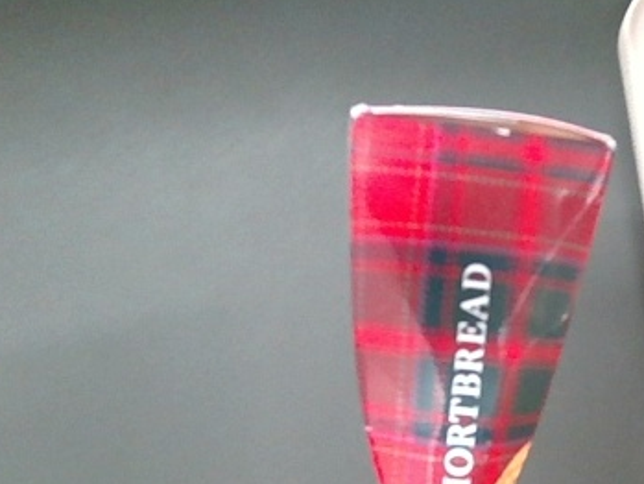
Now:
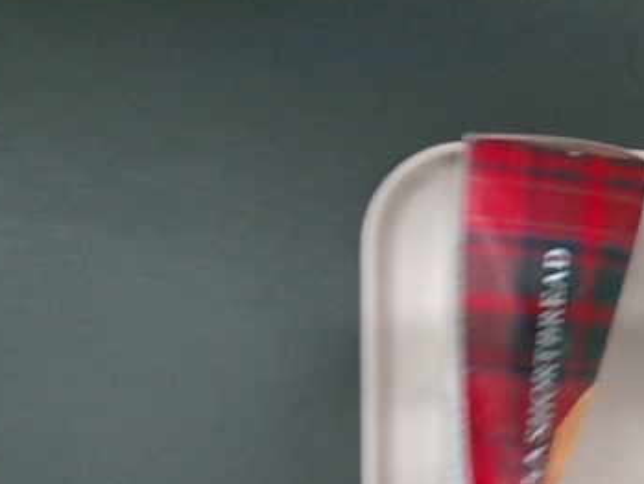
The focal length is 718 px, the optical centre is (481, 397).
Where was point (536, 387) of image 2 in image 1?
moved
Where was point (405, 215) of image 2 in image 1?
[633, 31]
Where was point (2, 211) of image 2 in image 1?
[421, 87]
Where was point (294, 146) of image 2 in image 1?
[566, 7]
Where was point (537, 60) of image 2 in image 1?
out of view
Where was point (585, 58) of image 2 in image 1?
out of view
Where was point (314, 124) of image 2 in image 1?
out of view
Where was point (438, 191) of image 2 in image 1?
out of view
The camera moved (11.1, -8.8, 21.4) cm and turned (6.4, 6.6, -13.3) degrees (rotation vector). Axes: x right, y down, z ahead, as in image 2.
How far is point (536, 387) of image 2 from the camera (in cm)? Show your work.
In image 1: it moved, so can't triangulate
Depth by eye ≈ 16.0 cm
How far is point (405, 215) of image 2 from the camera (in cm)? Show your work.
In image 1: (633, 31)
Lens distortion: small
Corrected for the turn = (633, 31) rotated by (-6.4, -6.6, 13.3) degrees = (609, 165)
Disparity in x = 609 − 405 = 204 px
Pixels from centre = 609 − 481 = 128 px
Depth = (focal length × move right − pixels from centre × move ahead) / disparity = (718 × 11.1 − 128 × 21.4) / 204 = (7969.8 − 2739.2) / 204 = 5230.6 / 204 = 25.6 cm
